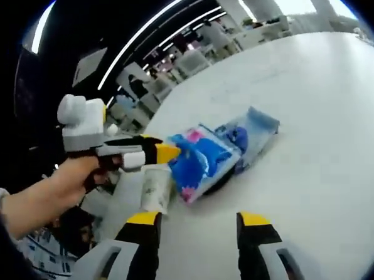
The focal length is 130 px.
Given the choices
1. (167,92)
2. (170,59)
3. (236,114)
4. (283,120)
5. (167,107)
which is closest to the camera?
(283,120)

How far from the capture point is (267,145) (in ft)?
0.63

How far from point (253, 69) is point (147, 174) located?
0.52m

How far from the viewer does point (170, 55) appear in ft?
9.77

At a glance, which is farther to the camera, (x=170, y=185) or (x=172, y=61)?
(x=172, y=61)

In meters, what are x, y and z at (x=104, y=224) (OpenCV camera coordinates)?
(-0.348, 0.332, 0.378)

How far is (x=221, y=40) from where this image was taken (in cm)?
198.7

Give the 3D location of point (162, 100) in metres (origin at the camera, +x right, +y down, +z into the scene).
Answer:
(-0.540, -0.881, 2.829)

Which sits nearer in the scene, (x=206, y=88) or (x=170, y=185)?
(x=170, y=185)

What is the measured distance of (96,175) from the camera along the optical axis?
6.61 inches

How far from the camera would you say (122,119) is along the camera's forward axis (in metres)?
4.09

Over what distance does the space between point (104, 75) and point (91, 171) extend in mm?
5109

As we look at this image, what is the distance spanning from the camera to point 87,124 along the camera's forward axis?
13.0cm

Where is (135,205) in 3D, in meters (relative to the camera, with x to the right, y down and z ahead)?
(-0.150, 0.181, 0.322)

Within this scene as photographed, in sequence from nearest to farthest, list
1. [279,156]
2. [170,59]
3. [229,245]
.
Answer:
1. [229,245]
2. [279,156]
3. [170,59]

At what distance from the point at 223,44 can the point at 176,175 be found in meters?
2.77

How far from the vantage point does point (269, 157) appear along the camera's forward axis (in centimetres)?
17.6

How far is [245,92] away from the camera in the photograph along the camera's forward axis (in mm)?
344

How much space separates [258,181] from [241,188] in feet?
0.09

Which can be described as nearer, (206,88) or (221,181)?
(221,181)

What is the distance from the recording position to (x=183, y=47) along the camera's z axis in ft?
8.06

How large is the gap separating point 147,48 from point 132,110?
2.37 meters

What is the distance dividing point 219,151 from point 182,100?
543 mm
